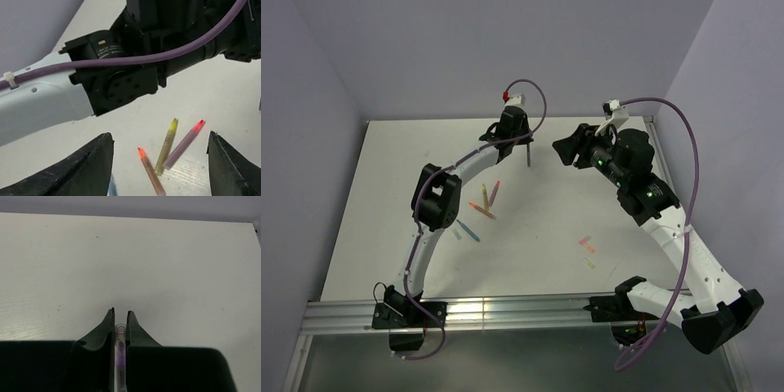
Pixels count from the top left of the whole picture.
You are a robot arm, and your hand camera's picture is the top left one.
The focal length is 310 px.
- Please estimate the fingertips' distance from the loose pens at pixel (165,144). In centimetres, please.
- 41.3 cm
